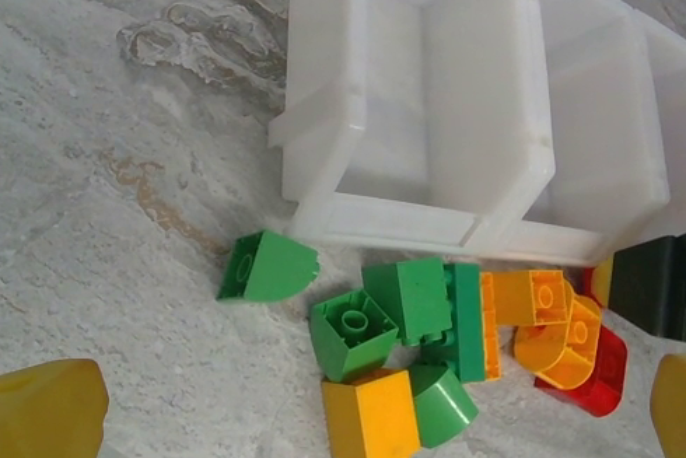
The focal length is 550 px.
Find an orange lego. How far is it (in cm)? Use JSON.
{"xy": [371, 419], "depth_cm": 25.1}
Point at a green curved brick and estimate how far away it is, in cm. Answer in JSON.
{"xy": [272, 266], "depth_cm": 23.9}
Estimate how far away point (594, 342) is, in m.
0.34
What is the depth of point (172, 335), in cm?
23.8
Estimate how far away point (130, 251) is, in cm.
23.6
